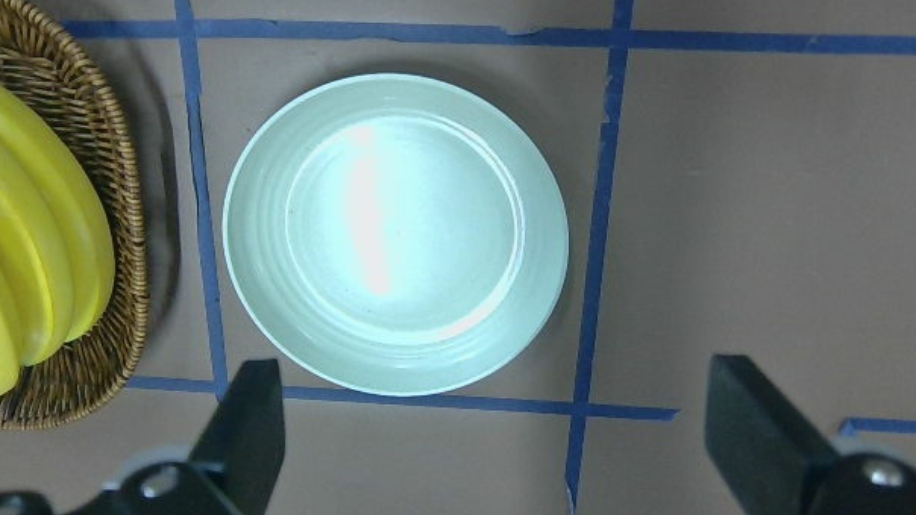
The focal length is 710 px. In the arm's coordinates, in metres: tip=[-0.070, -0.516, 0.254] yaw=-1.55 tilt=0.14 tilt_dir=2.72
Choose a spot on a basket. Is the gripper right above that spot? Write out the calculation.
Basket: pixel (0, 37)
Spot straight below the gripper: (498, 131)
Gap right in the picture ≈ -0.276 m
Gap up in the picture ≈ 0.052 m
Picture right, in the arm's axes = (cos(yaw), sin(yaw)) = (cos(-1.55), sin(-1.55)) = (0.021, -1.000)
Picture up, in the arm's axes = (-sin(yaw), cos(yaw)) = (1.000, 0.021)
Move = gap right × picture right + gap up × picture up = -0.276 × (0.021, -1.000) + 0.052 × (1.000, 0.021) = (0.046, 0.277) m
Goal = tip + move = (-0.070, -0.516) + (0.046, 0.277) = (-0.024, -0.239) m
Distance to move = √(0.046² + 0.277²) = 0.281 m
Lined up (within 0.02 m)? 0.281 ≥ 0.02, so no
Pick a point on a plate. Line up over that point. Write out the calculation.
Plate: pixel (395, 232)
Spot straight below the gripper: (498, 131)
Gap right in the picture ≈ -0.060 m
Gap up in the picture ≈ -0.064 m
Picture right, in the arm's axes = (cos(yaw), sin(yaw)) = (cos(-1.55), sin(-1.55)) = (0.021, -1.000)
Picture up, in the arm's axes = (-sin(yaw), cos(yaw)) = (1.000, 0.021)
Move = gap right × picture right + gap up × picture up = -0.060 × (0.021, -1.000) + (-0.064) × (1.000, 0.021) = (-0.065, 0.059) m
Goal = tip + move = (-0.070, -0.516) + (-0.065, 0.059) = (-0.135, -0.457) m
Distance to move = √((-0.065)² + 0.059²) = 0.088 m
Lined up before the move (within 0.02 m)? 0.088 ≥ 0.02, so no
